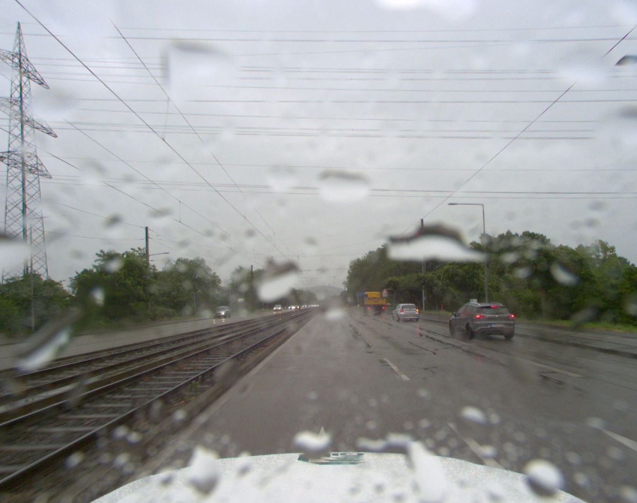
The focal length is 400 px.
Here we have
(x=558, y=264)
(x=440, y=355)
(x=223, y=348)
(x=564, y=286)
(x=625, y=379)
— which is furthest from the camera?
(x=564, y=286)

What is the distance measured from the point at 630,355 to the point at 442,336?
7.38m

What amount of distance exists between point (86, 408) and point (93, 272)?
40790 mm

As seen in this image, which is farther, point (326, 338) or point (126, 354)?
point (326, 338)

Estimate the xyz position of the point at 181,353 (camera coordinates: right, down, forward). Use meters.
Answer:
(-4.62, 3.43, 13.35)

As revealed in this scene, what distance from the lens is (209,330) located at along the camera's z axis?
26913 mm

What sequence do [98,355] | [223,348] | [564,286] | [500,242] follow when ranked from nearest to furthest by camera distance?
[98,355] < [223,348] < [564,286] < [500,242]

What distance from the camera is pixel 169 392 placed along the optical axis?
7850 mm

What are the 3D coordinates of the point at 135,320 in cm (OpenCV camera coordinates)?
(-2020, 763, 4433)

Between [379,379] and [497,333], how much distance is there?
863 cm

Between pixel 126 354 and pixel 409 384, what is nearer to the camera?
pixel 409 384

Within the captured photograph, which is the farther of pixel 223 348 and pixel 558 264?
pixel 558 264

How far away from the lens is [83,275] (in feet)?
136

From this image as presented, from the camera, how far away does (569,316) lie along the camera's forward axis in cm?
2318

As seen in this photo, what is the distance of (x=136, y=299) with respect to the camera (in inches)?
1671

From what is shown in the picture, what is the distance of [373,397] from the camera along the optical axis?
6187mm

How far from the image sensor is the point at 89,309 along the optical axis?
38279mm

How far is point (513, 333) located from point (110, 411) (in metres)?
13.2

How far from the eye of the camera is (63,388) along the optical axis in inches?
336

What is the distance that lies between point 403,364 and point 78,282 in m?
38.5

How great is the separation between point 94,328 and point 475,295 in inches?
1337

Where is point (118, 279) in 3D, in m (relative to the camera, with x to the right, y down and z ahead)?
(-20.08, 2.84, 40.82)

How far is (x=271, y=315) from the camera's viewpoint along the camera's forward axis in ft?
188
